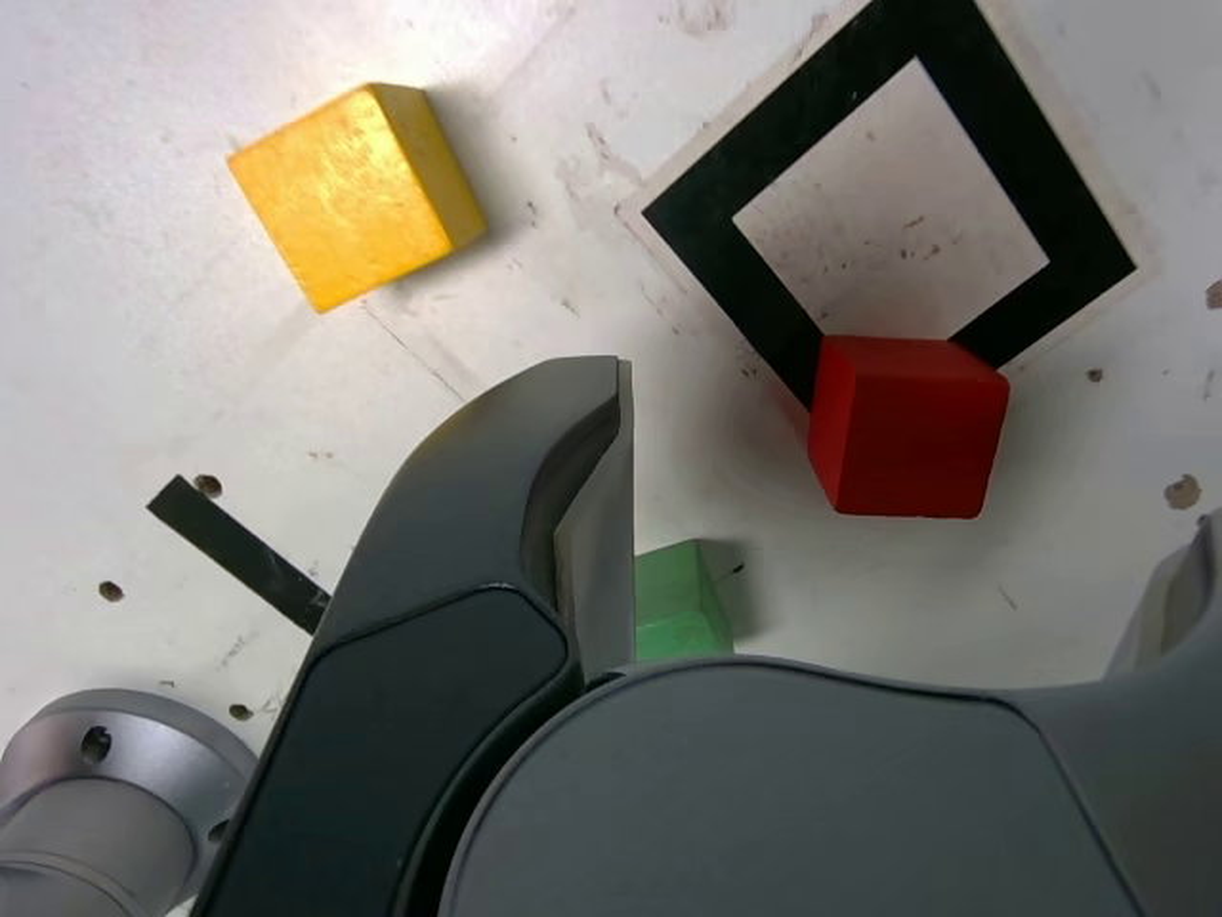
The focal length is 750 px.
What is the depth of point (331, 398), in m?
0.242
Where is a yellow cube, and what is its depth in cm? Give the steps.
Location: (358, 190)
Endpoints: (271, 237), (449, 148)
Apparent size = sqrt((449 - 271)^2 + (237 - 148)^2) = 199 px
True size: about 5.2 cm
Distance = focal length * true size / apparent size = 750 * 5.2 / 199 = 19.6 cm
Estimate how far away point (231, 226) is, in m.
0.220
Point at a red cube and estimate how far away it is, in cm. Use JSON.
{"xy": [909, 411], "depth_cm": 19.5}
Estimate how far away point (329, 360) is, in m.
0.236
